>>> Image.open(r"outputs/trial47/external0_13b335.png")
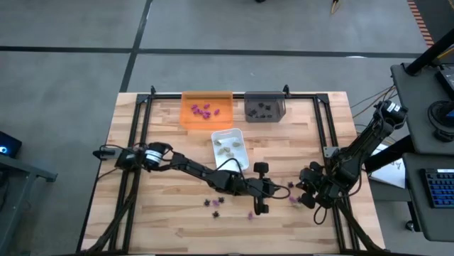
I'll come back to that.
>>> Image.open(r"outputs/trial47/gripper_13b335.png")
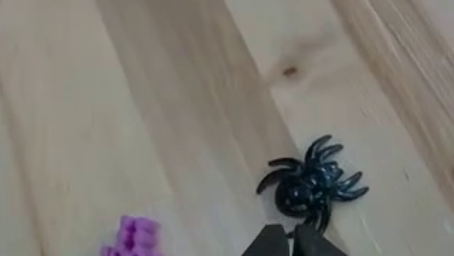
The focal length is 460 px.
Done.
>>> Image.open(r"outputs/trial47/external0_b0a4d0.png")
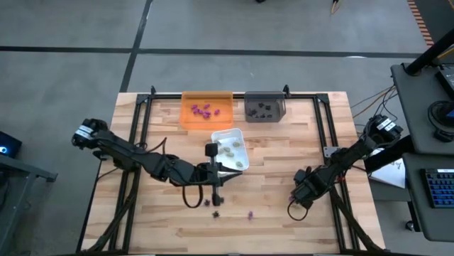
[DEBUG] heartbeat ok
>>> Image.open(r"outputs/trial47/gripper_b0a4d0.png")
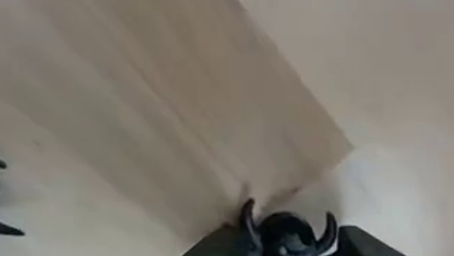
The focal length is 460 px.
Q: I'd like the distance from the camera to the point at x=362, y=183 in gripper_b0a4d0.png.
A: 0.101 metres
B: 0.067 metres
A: A
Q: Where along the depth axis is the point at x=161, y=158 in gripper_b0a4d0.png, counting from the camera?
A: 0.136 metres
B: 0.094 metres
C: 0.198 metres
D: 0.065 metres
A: B
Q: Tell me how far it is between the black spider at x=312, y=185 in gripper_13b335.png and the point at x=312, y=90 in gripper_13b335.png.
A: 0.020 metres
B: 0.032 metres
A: B
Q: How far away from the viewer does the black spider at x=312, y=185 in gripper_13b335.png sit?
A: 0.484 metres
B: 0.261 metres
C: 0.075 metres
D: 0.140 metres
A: D
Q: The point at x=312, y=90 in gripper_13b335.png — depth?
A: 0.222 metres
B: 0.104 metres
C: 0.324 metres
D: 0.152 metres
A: D
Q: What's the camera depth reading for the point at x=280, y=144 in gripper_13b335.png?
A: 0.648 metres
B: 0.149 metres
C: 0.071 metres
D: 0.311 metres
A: B
